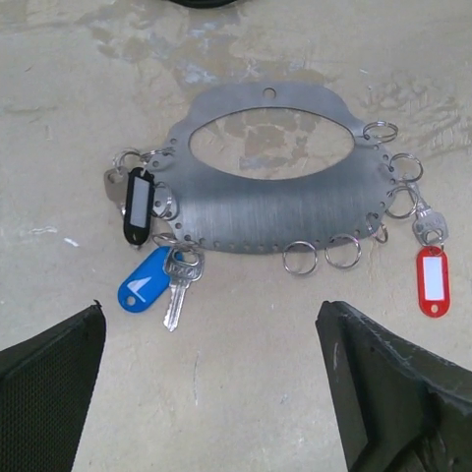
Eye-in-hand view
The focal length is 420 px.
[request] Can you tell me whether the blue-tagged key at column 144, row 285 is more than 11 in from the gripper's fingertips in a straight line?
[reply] nope
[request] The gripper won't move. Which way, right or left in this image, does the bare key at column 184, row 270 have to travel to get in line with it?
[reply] right
